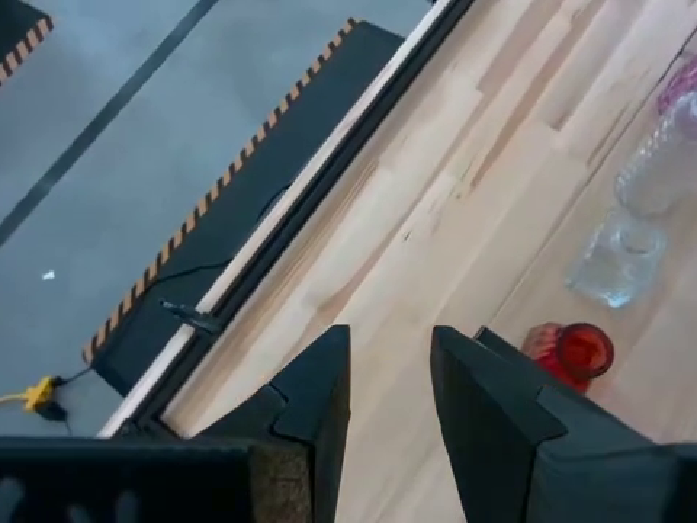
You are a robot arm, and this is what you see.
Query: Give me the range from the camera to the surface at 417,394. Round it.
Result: Its depth is about 47 centimeters.
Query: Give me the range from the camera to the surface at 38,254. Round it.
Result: Its depth is about 165 centimeters.
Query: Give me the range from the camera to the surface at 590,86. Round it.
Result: Its depth is about 54 centimeters.
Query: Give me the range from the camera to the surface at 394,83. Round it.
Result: Its depth is about 58 centimeters.
